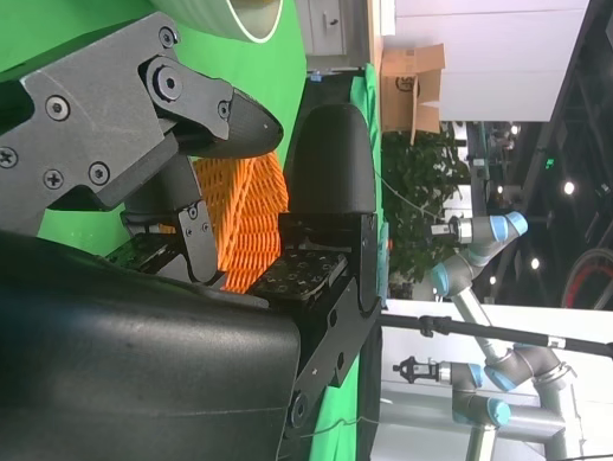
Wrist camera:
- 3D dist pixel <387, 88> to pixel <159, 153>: 7.9 feet
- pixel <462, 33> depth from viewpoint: 7.7 feet
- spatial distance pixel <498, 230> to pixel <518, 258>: 15.7 feet
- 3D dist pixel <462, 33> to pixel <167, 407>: 8.6 feet
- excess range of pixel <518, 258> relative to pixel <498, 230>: 14.1 feet
